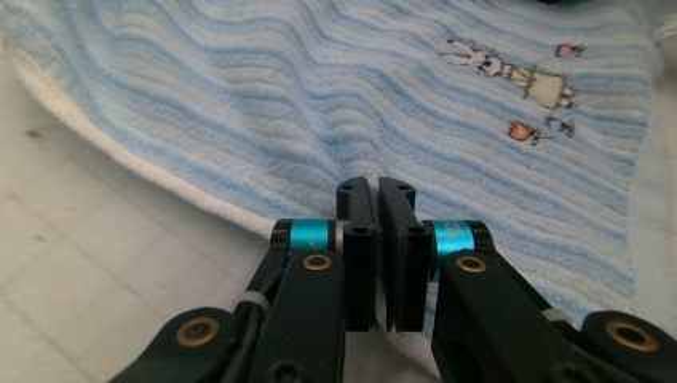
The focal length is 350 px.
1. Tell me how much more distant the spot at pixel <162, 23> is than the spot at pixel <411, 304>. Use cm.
approximately 9.4 cm
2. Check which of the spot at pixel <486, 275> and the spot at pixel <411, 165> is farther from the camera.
the spot at pixel <411, 165>
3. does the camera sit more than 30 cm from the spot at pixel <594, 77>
no
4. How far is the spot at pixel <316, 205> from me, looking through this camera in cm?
approximately 14.7 cm
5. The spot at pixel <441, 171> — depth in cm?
approximately 16.6 cm
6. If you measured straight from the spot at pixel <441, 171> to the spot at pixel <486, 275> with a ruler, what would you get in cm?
approximately 10.1 cm
